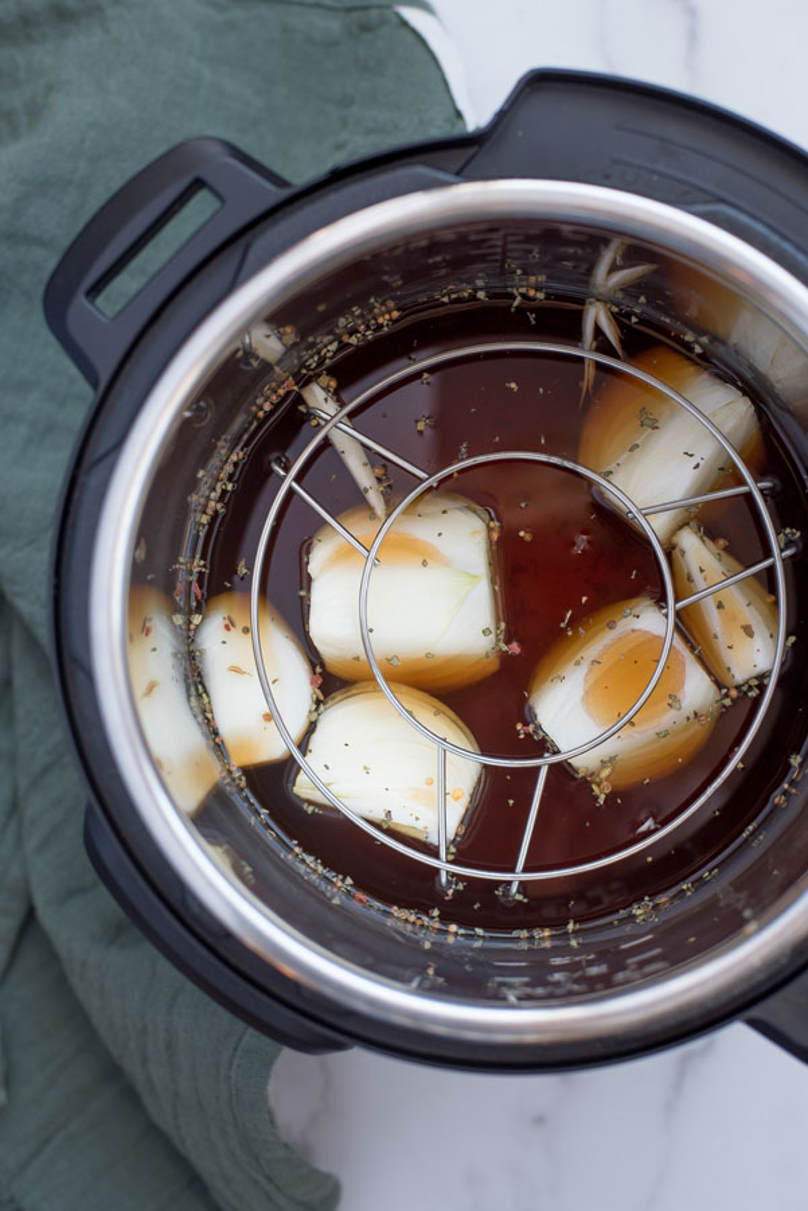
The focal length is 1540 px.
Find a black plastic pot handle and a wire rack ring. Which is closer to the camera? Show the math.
Black plastic pot handle: pixel (136, 233), depth ≈ 46.9 cm
Wire rack ring: pixel (537, 458), depth ≈ 56.7 cm
Comparison: 46.9 < 56.7
Closer to the camera: black plastic pot handle
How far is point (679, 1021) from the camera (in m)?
0.494
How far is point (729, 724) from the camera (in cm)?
58.3
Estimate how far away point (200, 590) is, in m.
0.574
